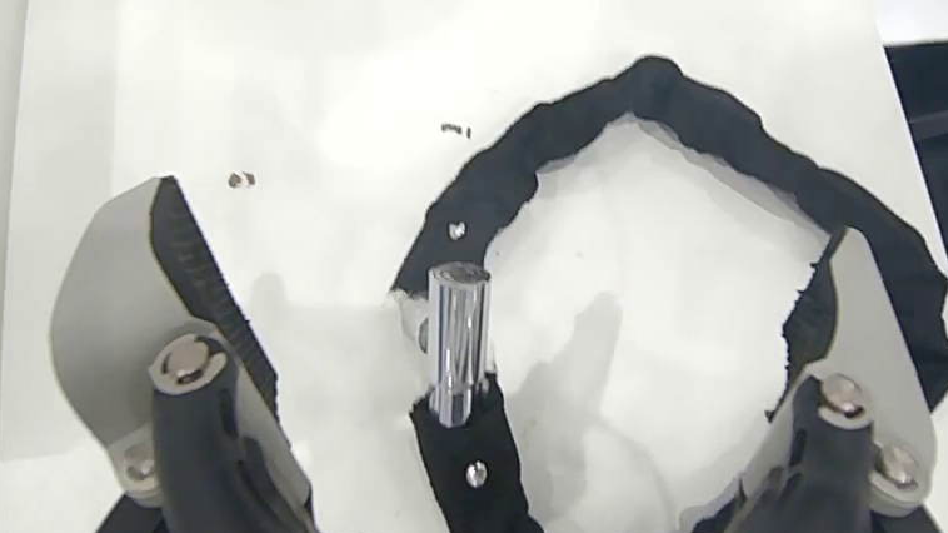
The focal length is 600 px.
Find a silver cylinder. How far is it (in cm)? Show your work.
Pixel: (455, 338)
Opposite edges: (454, 264), (454, 427)
Size in pixels = 427 - 264 = 163 px
True size: about 4.9 cm
Depth = focal length * true size / size in pixels = 600 * 4.9 / 163 = 18.0 cm
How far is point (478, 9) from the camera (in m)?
0.25
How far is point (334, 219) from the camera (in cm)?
21.7
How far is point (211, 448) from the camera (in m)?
0.07
